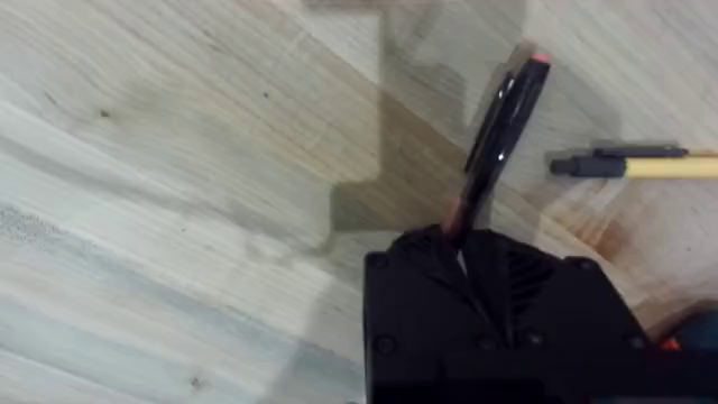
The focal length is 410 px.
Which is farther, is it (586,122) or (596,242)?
(596,242)

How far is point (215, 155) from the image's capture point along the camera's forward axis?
0.179 metres

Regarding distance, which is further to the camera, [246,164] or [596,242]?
[596,242]

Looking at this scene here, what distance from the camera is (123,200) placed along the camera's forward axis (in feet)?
0.609

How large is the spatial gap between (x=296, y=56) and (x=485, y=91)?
8.1 centimetres

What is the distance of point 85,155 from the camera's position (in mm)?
175

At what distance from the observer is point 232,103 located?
0.170m

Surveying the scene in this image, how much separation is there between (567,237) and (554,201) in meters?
0.025

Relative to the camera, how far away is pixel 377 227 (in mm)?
203

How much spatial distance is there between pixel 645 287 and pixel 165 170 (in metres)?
0.267

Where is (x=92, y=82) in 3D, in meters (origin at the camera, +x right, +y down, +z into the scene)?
(-0.105, -0.049, 0.162)

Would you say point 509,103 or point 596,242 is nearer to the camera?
point 509,103

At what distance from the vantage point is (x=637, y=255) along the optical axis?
8.89 inches

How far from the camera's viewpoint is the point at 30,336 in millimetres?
216

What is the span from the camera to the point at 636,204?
0.210 m

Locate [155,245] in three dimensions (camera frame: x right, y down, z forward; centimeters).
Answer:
(-9.7, 1.9, 19.7)

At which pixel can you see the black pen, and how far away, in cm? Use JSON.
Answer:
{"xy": [500, 141], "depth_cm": 17.9}

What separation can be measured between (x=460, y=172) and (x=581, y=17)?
0.259 feet
